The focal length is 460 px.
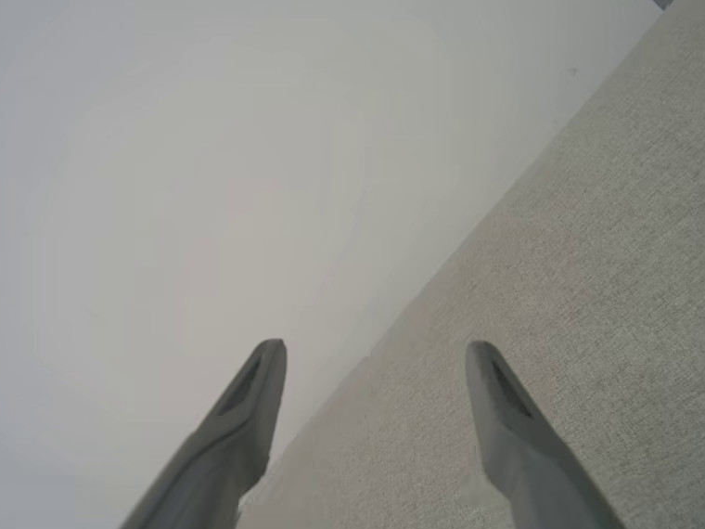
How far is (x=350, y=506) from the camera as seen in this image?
1.098ft

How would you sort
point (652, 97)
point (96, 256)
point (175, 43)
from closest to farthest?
point (652, 97) < point (175, 43) < point (96, 256)

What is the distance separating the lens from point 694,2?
290mm

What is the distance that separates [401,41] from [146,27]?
0.281 m

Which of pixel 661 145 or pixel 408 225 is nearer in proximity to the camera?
pixel 661 145

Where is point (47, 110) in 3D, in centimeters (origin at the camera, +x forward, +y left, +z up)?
(56.5, 36.7, 18.5)

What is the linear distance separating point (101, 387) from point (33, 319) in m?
0.156

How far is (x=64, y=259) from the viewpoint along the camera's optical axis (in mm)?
668

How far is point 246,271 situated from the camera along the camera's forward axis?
666mm

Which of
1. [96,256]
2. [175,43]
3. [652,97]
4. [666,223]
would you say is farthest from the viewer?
[96,256]

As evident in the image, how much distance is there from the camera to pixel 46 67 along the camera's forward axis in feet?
1.772

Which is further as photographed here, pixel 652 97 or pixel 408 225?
pixel 408 225

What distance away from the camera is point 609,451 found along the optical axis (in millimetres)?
177

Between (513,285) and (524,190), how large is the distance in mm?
103

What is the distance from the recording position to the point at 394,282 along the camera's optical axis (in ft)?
2.173

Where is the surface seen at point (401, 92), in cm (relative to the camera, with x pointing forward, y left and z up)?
(53.8, -5.7, 20.0)

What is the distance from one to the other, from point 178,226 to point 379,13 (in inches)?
14.58

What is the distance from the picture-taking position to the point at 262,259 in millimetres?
653

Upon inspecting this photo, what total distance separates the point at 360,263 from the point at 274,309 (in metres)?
0.153

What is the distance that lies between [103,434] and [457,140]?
80.7cm

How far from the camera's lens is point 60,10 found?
0.510 m

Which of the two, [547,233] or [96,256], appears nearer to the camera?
[547,233]

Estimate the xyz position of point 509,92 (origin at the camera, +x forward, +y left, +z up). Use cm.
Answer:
(53.0, -18.3, 19.9)
